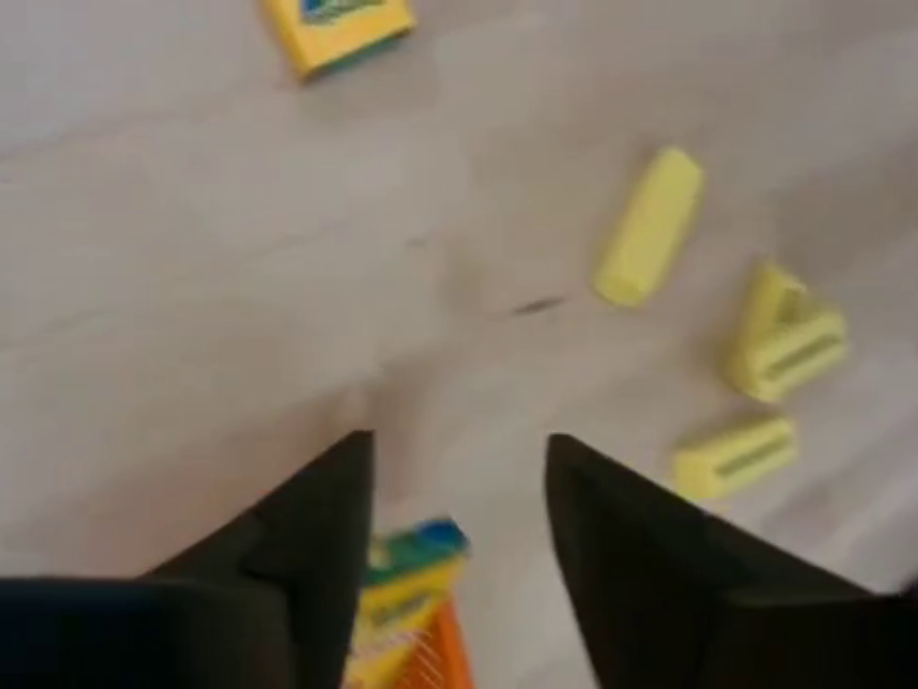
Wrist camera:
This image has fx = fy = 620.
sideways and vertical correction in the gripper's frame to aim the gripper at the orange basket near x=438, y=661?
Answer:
right 0.1 centimeters / down 9.1 centimeters
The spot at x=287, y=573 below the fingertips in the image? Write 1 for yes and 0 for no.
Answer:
1
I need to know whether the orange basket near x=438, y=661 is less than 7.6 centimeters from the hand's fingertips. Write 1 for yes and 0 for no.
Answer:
0
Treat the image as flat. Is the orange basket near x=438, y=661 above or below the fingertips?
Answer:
below
